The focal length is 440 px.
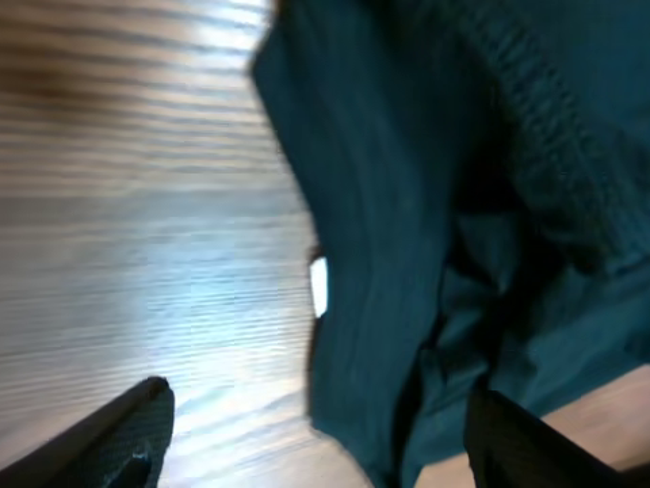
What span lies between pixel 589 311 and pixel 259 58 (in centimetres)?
19.0

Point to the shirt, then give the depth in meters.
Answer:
[499, 204], 0.190 meters

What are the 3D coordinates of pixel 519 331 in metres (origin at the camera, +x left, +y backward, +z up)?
(-0.096, -0.216, -0.043)

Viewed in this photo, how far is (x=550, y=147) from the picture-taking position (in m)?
0.175

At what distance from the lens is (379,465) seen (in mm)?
255

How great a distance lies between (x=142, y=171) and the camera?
5.24 inches

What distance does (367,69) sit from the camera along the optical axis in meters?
0.142

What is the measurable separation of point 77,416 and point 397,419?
156 mm

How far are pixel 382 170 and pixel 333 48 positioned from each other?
0.154 ft

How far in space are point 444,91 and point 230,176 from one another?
0.267 feet

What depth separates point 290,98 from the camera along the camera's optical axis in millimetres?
138

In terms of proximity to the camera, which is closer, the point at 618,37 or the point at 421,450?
the point at 618,37

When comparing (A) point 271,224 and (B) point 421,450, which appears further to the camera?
(B) point 421,450

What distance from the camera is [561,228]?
0.194 m

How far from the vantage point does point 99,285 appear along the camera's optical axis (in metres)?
0.146

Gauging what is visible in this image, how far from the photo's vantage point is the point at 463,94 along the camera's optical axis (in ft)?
0.523

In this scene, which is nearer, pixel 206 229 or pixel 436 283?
pixel 206 229

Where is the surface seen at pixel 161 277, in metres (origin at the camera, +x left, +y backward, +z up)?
(0.057, -0.153, -0.012)
